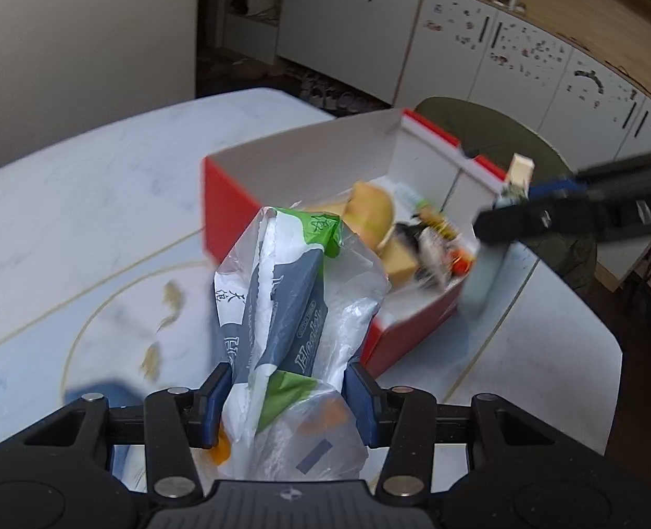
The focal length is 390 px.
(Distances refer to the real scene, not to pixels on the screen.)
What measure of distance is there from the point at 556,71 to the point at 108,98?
1872mm

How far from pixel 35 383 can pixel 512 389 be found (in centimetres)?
42.9

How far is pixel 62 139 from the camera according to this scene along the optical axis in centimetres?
100.4

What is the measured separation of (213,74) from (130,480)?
285.8cm

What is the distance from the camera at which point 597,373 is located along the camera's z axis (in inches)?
14.49

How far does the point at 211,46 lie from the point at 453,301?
3.277m

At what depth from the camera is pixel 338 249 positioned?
143mm

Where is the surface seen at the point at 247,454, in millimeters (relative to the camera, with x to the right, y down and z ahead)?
(-20, 51, 95)

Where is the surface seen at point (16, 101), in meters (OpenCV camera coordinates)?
(-0.883, -0.494, 0.795)

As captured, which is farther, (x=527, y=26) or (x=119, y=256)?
(x=527, y=26)

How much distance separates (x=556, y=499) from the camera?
50 mm

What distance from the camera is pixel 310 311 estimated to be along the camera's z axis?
0.130m

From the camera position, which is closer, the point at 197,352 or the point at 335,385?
the point at 335,385

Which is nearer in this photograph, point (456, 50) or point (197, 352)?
point (197, 352)

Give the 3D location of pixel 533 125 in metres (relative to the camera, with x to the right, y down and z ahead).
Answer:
(1.037, -0.686, 1.650)

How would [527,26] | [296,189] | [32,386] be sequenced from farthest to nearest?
[527,26] > [296,189] > [32,386]

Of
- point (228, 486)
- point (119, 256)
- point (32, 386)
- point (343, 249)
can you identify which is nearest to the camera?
point (228, 486)

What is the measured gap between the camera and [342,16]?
200.3 cm

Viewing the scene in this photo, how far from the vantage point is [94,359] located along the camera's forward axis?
274 mm

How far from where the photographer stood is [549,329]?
0.399 meters

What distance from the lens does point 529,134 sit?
690 millimetres

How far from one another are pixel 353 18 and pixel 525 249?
206.3 cm

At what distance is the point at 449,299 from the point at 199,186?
1.034ft
